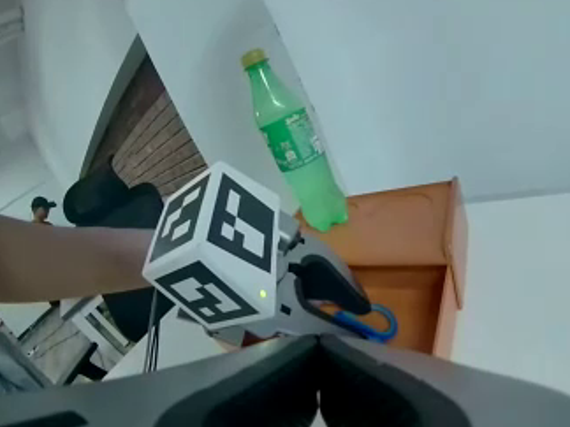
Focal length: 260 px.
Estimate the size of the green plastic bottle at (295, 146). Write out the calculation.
Actual size ~ 23.9 cm
Opposite edges: (248, 51), (335, 224)
Size in pixels = sqrt((335 - 248)**2 + (224 - 51)**2) = 194 px
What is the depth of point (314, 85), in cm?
46.7
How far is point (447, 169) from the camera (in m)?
0.448
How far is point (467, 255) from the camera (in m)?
0.297
